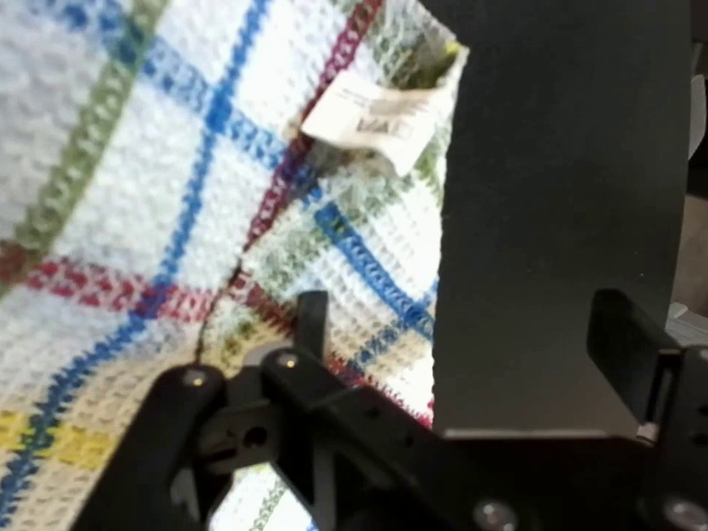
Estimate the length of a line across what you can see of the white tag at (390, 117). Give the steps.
Physical size ≈ 3.0 cm
Edge pixels: (327, 90), (431, 136)
Size in pixels = √((431 − 327)² + (136 − 90)²) = 114 px
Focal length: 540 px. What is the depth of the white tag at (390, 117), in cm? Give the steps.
Depth = focal length × physical size / size in pixels = 540 × 3.0 / 114 = 14.2 cm
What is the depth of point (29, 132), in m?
0.092
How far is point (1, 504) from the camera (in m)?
0.122
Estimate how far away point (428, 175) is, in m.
0.160
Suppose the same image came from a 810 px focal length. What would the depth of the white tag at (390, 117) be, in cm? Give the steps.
Depth = focal length × physical size / size in pixels = 810 × 3.0 / 114 = 21.3 cm
